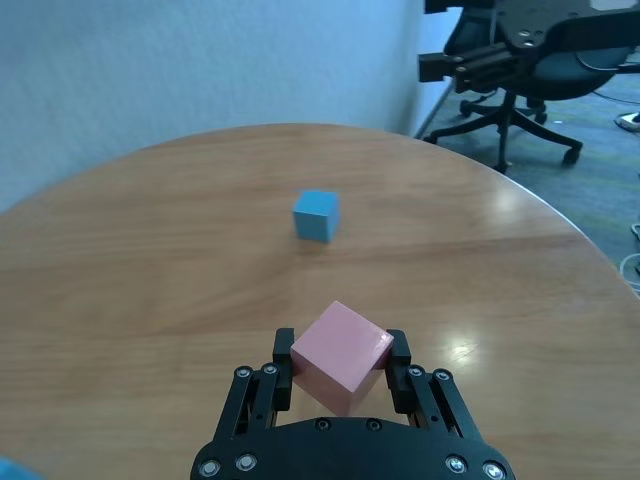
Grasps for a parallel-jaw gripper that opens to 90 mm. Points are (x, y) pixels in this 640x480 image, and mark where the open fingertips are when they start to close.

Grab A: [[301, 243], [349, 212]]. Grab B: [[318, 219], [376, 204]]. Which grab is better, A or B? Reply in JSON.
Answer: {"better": "A", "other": "finger_hits_object"}

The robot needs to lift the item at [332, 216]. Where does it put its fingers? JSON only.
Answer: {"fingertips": [[290, 218], [347, 227]]}

